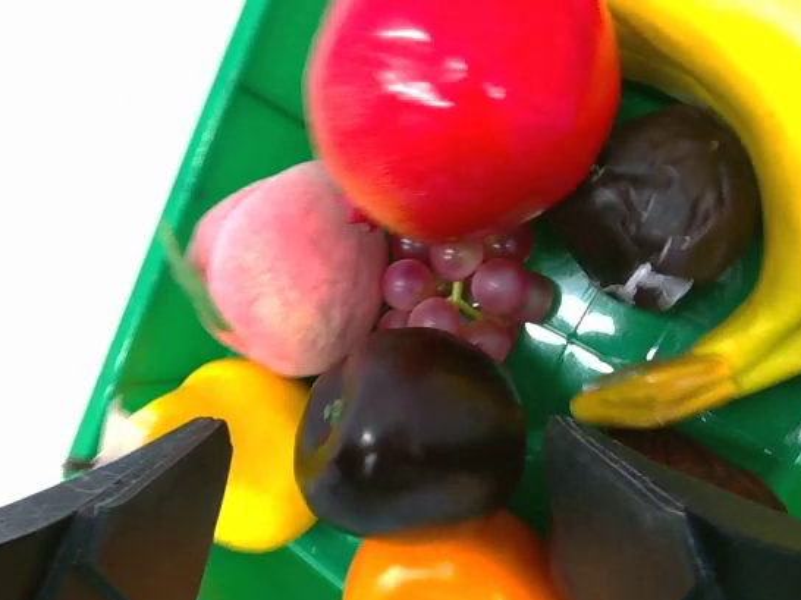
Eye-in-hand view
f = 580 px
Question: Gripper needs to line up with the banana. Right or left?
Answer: right

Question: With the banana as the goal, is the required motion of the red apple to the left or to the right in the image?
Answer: right

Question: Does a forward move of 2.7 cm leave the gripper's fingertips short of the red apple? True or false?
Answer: True

